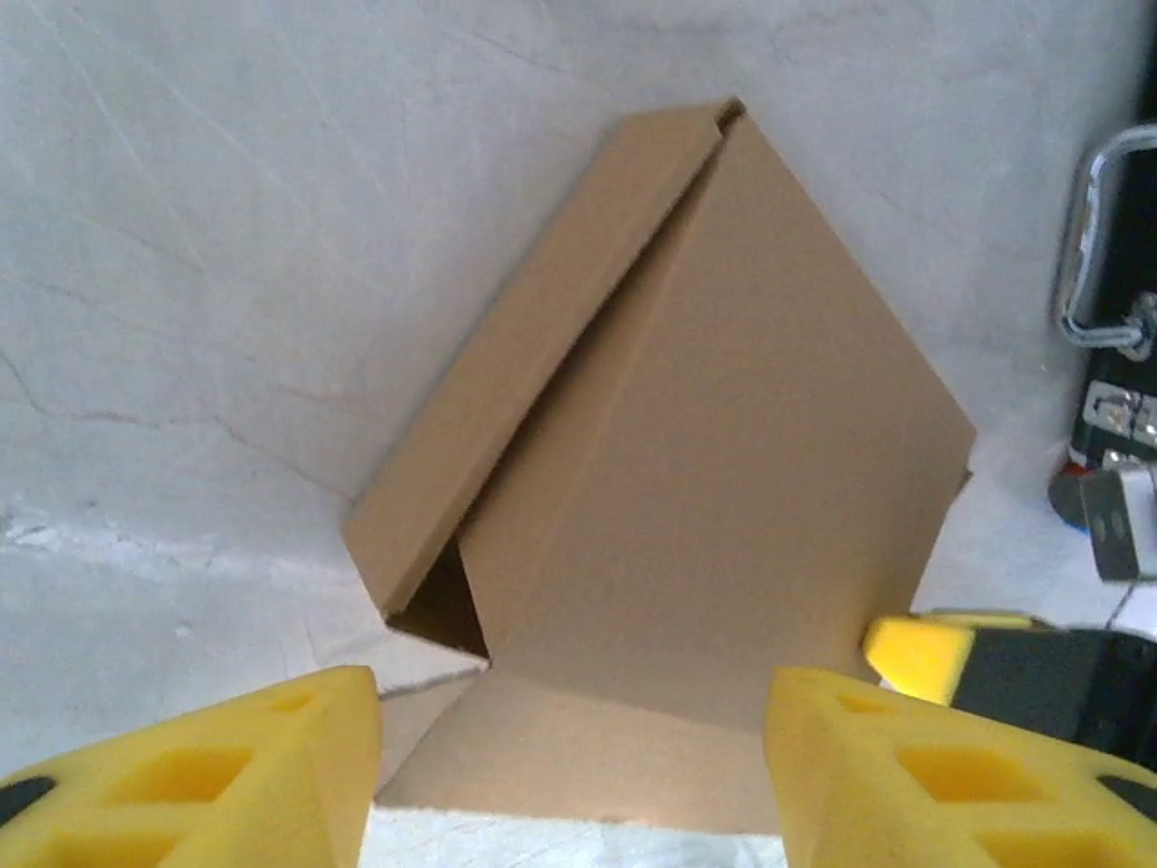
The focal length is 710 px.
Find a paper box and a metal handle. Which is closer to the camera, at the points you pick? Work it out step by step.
Paper box: at (705, 452), depth ≈ 18.0 cm
Metal handle: at (1087, 261), depth ≈ 33.4 cm
Compare the depths: 18.0 < 33.4
Answer: paper box
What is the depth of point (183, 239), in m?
0.15
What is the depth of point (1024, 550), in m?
0.46
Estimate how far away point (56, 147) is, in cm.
13.7
